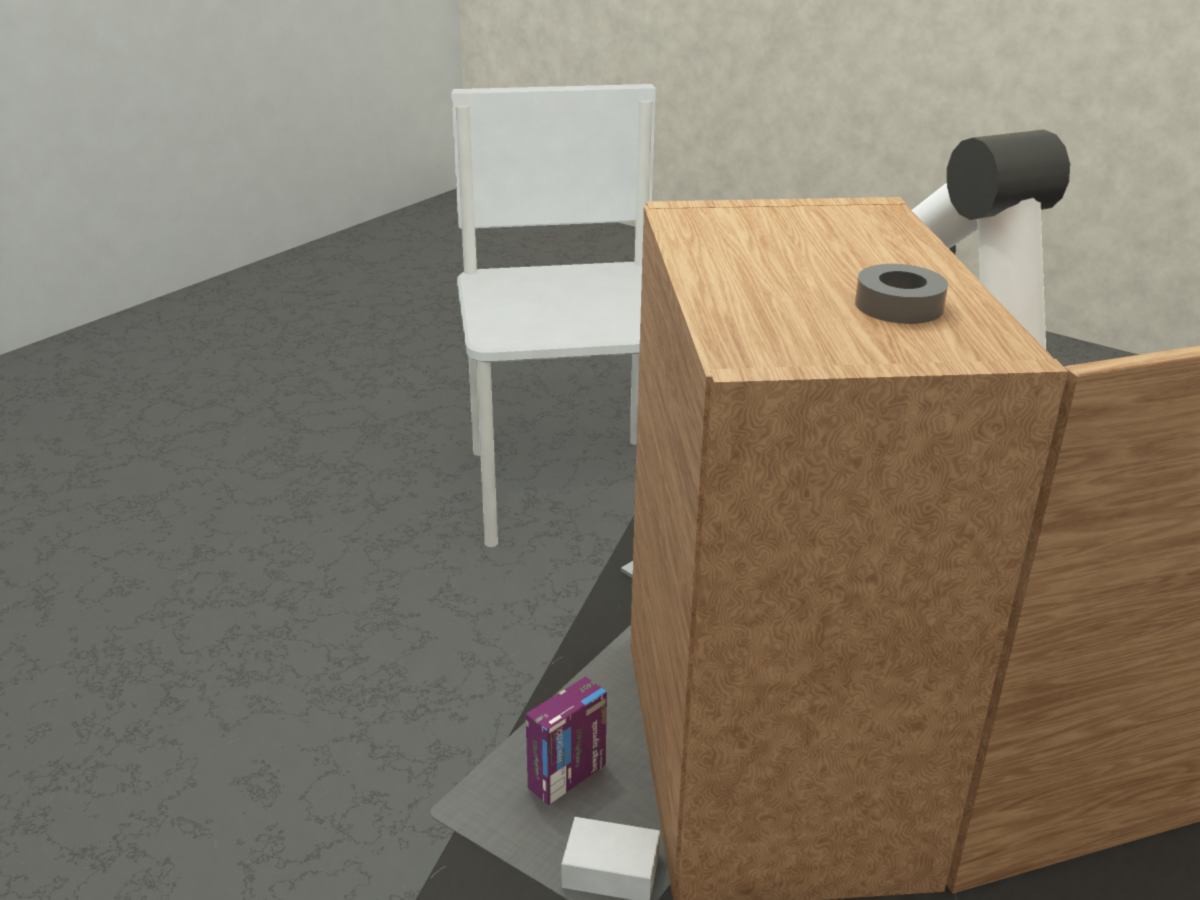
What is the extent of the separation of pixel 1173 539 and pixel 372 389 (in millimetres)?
2476

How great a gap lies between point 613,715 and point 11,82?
272.1 centimetres

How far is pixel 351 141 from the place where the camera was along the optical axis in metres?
4.024

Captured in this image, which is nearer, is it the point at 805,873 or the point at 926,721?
the point at 926,721

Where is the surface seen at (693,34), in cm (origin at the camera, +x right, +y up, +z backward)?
(29.8, 132.5, -372.6)

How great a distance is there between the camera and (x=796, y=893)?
36.95 inches

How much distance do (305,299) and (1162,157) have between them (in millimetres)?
2450

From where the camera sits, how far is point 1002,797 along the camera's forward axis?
35.59 inches

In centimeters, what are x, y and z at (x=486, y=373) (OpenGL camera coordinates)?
(-21.9, 14.8, -225.5)

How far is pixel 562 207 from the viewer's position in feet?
8.267

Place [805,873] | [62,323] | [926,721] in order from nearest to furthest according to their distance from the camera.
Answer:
[926,721] < [805,873] < [62,323]

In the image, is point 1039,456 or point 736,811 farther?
point 736,811

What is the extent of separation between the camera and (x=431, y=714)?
202.5 cm

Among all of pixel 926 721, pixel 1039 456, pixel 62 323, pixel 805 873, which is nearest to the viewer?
pixel 1039 456

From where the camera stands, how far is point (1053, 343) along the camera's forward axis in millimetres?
3361

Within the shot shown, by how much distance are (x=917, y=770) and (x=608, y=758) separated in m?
0.307

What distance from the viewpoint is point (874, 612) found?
797 mm

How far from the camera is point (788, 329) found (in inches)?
30.08

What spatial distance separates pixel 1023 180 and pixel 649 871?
0.682m

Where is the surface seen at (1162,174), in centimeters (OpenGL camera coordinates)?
(148.1, 72.5, -307.7)

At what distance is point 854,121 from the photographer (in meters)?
3.524

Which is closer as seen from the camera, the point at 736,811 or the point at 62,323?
the point at 736,811

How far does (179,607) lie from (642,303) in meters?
1.586
